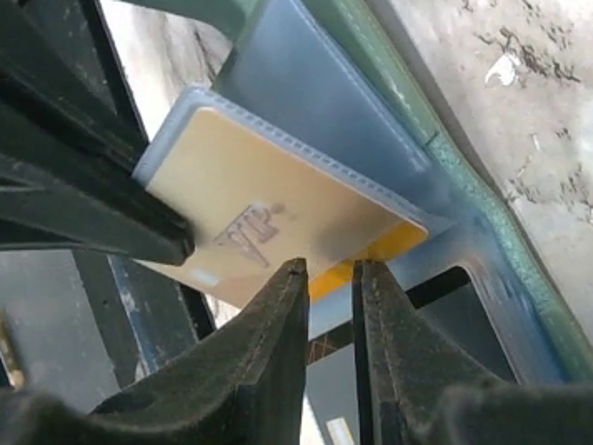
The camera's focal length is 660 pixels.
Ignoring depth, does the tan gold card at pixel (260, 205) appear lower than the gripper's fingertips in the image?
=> No.
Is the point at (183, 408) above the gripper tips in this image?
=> No.
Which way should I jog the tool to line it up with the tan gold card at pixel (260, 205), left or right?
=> Left.
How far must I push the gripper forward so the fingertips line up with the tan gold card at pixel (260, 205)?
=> 1.1 cm.
